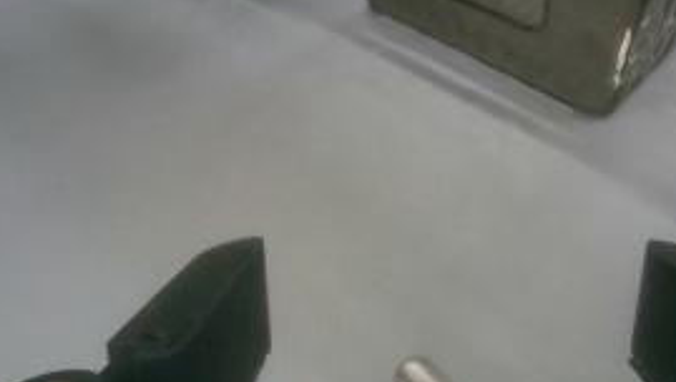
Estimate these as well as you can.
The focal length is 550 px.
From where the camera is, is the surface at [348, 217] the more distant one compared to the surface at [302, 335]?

Yes

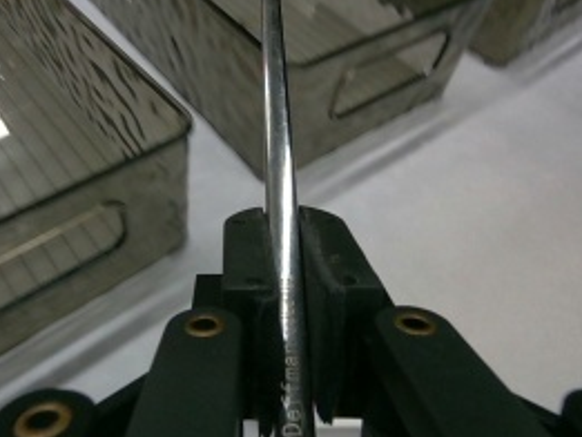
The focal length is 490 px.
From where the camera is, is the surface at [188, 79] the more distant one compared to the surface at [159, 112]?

Yes

